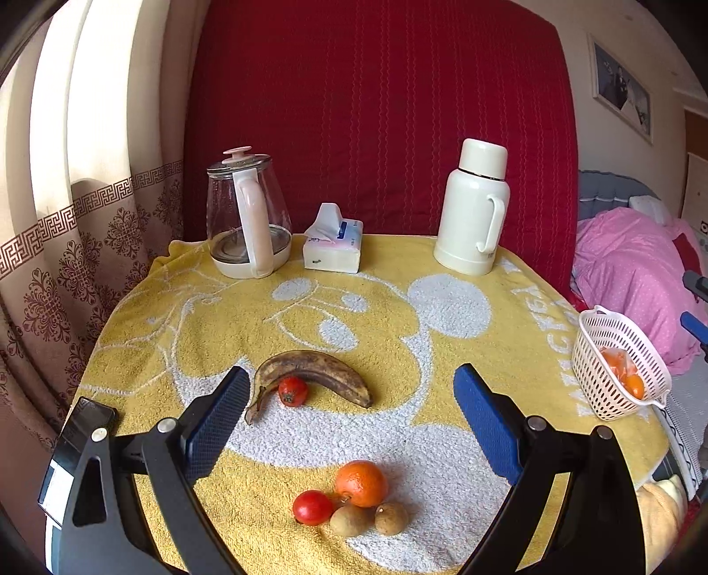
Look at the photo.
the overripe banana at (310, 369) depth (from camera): 256 millimeters
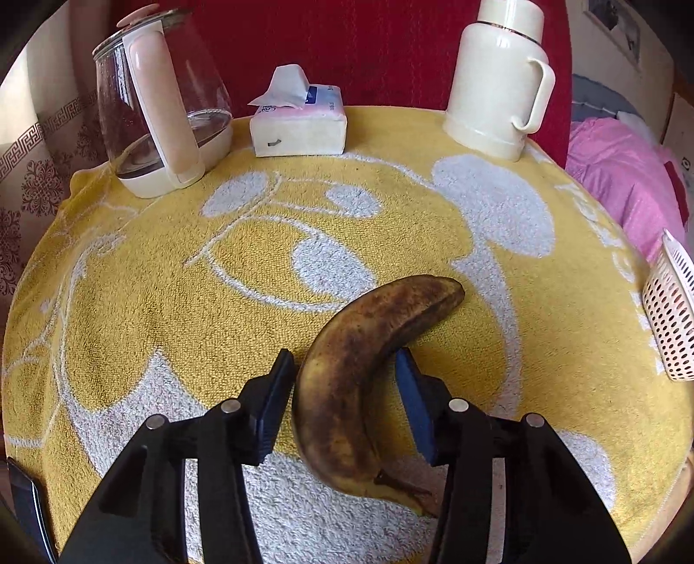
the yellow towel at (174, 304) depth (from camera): 138 millimeters
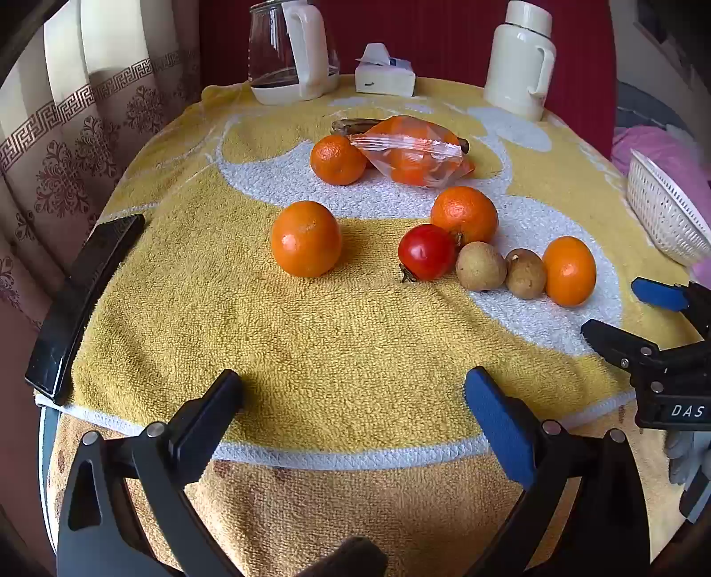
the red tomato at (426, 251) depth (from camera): 127 millimeters
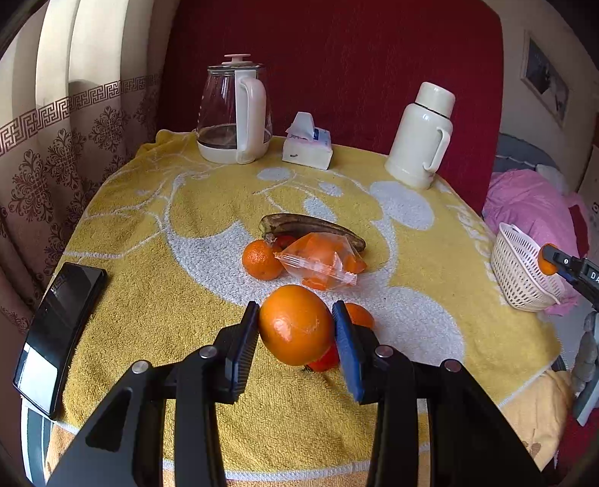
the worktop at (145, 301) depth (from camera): 178 millimeters
